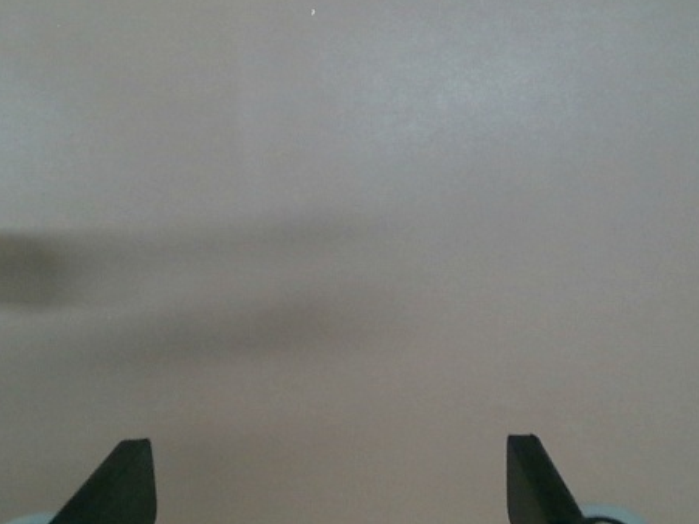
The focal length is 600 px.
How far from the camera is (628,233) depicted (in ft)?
1.968

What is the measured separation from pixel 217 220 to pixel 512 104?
31.6cm

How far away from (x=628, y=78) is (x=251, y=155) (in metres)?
0.381

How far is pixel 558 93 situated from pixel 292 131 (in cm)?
26.6

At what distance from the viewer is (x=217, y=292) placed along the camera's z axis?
2.046 feet

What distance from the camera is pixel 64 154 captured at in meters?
0.601

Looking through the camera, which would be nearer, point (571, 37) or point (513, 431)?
point (571, 37)

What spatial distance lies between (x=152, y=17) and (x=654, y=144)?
51.1 centimetres

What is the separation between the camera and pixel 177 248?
616mm

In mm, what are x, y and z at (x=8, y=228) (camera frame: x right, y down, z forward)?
(-346, -34, 617)

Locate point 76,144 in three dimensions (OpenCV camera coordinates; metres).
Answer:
(-0.272, -0.117, 0.599)

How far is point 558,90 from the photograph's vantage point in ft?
1.888

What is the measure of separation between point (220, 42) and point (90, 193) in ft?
0.655

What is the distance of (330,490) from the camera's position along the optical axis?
663 millimetres

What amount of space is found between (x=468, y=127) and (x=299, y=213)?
0.619 ft

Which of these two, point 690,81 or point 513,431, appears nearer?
point 690,81

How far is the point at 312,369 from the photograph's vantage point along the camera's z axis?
63.7 centimetres

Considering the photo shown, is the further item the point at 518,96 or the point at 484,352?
the point at 484,352

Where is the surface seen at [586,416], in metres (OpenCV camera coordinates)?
(0.253, 0.164, 0.638)

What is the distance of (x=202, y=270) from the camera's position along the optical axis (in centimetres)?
62.0

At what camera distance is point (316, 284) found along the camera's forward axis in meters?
0.619
